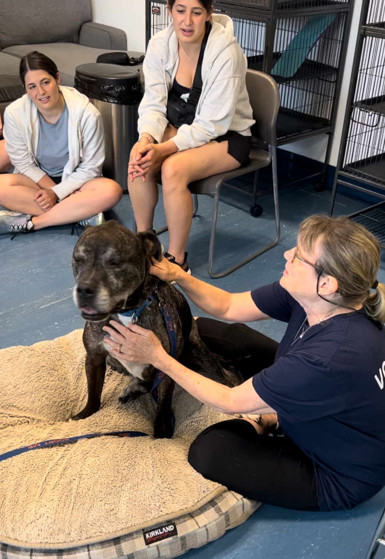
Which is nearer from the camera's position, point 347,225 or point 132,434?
point 347,225

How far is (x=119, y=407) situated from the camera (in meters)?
2.10

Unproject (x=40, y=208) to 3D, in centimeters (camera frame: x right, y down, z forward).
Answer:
(-93, -44, 351)

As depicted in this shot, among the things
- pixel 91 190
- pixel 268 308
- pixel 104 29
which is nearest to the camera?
pixel 268 308

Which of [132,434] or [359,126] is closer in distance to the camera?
[132,434]

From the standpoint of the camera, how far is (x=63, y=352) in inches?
91.8

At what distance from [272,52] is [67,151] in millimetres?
1364

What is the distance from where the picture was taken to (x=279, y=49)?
11.8 ft

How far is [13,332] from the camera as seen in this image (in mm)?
2619

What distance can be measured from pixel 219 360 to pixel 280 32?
7.49ft

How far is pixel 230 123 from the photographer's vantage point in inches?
118

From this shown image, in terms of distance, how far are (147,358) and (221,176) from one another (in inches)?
60.3

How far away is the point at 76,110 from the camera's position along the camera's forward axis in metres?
3.32

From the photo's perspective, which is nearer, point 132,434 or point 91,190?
point 132,434

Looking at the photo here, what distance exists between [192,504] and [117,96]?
2.88 metres

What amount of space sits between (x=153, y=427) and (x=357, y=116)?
2.61 metres

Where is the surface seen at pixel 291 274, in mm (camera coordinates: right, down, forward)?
(268, -14, 1553)

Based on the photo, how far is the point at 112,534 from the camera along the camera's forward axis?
157 centimetres

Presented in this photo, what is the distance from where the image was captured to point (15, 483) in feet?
5.51

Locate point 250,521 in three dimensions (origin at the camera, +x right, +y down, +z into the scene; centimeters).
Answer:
(18, 76, 179)

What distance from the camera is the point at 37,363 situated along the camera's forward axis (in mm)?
2201

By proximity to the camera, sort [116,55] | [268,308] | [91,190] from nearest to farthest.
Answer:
[268,308] < [91,190] < [116,55]

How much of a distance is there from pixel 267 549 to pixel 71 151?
247cm
